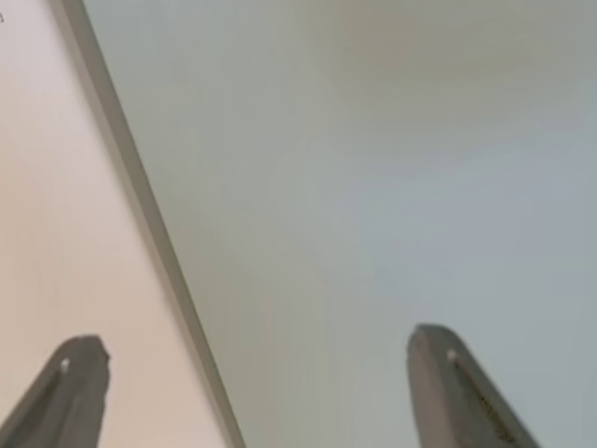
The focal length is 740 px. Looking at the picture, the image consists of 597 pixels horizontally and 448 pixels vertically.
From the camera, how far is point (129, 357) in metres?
0.374

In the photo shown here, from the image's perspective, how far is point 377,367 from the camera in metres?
0.371

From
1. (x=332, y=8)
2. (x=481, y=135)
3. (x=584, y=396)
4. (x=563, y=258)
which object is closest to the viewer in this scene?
(x=332, y=8)

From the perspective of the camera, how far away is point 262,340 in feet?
1.194

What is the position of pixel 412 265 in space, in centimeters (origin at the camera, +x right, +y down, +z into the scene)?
(5.3, 2.0, 33.6)

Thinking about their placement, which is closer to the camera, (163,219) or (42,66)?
(42,66)

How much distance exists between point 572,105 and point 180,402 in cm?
24.6

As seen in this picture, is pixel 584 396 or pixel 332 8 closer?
pixel 332 8

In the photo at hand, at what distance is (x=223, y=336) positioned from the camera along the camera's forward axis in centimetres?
36.2

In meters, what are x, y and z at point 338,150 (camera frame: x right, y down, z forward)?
(0.017, -0.029, 0.303)

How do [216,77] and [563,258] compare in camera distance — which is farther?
[563,258]

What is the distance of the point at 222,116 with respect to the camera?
29.6 cm

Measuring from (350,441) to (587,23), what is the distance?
0.247 meters

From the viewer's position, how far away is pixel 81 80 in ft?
0.950

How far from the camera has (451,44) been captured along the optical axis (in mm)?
278

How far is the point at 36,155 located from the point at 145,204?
0.171 feet

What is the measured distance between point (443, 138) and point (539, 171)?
0.043m

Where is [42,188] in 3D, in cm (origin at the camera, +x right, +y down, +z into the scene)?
(-11.2, -1.5, 31.7)

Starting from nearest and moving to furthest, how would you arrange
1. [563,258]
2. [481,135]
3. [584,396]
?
1. [481,135]
2. [563,258]
3. [584,396]

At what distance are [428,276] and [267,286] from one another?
2.96 inches

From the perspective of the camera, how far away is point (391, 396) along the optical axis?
384 mm

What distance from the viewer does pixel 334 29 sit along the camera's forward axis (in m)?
0.276

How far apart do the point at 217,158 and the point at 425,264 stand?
0.349 feet
